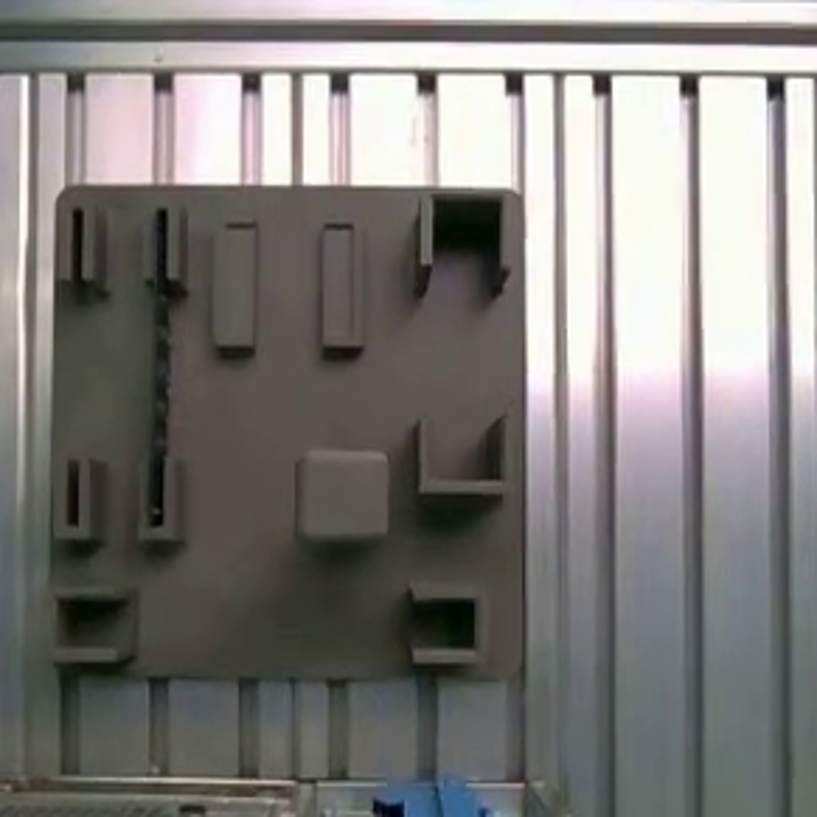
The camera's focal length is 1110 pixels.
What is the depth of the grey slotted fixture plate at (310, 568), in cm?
48.8
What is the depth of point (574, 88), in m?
0.501
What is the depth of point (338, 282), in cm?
48.1
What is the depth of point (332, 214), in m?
0.486
